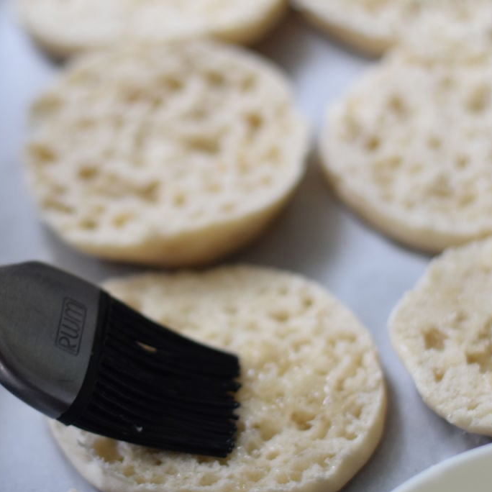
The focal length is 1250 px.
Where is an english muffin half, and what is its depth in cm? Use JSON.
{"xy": [273, 395], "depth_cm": 32.4}
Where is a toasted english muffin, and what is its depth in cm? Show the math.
Position in the image: (165, 152)
Opposite edges: (25, 168), (307, 132)
Size in pixels = sqrt((307 - 25)**2 + (168 - 132)**2) = 284 px
True size ~ 9.0 cm
Depth = focal length * true size / size in pixels = 1250 * 9.0 / 284 = 39.6 cm
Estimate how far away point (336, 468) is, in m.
0.305
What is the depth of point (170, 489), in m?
0.302
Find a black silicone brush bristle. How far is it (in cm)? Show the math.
Position in the image: (158, 388)
Opposite edges: (92, 357), (236, 426)
Size in pixels = sqrt((236 - 92)**2 + (426 - 357)**2) = 160 px
True size ~ 3.9 cm
Depth = focal length * true size / size in pixels = 1250 * 3.9 / 160 = 30.5 cm
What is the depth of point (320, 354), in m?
0.334
